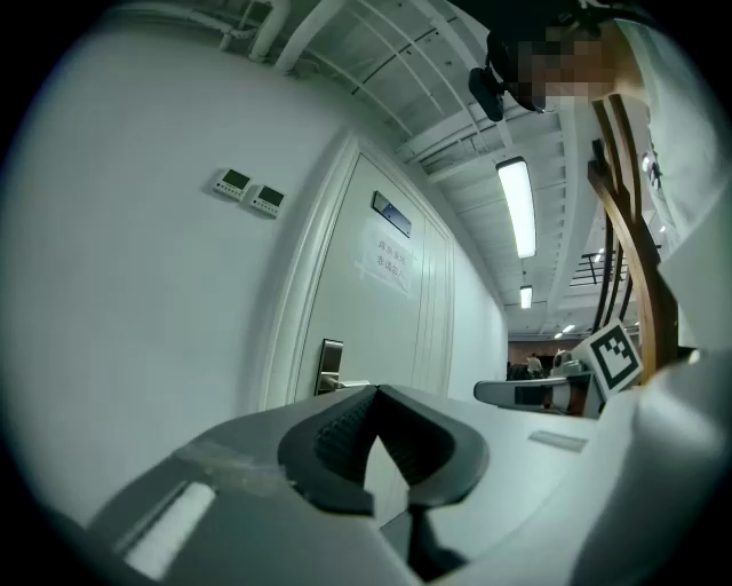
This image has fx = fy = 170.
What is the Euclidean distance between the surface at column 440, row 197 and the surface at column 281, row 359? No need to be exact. ~163 cm
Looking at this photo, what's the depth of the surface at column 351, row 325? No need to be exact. ~60 cm
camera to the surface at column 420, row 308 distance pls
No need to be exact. ~90 cm
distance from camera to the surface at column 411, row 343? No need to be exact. ~82 cm
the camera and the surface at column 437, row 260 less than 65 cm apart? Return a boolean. false
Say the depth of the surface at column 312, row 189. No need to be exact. ~52 cm
